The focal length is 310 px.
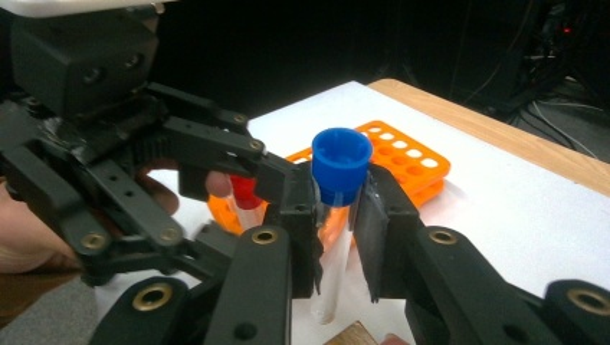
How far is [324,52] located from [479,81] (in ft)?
2.350

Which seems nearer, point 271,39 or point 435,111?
point 435,111

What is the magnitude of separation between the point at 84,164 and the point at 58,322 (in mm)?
1275

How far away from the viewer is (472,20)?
1.277 m

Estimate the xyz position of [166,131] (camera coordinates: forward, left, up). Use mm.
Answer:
(152, 67, 20)

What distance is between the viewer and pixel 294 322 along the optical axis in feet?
0.869

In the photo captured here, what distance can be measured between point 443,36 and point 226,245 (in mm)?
1561

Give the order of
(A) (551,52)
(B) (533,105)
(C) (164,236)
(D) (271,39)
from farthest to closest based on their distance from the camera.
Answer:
(B) (533,105)
(A) (551,52)
(D) (271,39)
(C) (164,236)

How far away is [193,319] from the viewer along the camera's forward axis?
0.198 ft

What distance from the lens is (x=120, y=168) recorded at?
126 mm

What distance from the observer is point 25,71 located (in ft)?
0.382

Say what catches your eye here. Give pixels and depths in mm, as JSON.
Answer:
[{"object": "blue cap", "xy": [341, 167], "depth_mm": 71}, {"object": "red-capped tube", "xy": [245, 194], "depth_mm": 211}]

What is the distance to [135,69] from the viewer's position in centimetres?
14.7

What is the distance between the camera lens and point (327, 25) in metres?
1.270

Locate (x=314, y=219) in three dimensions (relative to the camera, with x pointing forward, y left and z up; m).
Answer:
(0.075, -0.003, -0.011)

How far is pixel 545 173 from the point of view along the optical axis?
374 millimetres

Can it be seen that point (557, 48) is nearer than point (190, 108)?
No

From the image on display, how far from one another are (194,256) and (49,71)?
0.088 metres
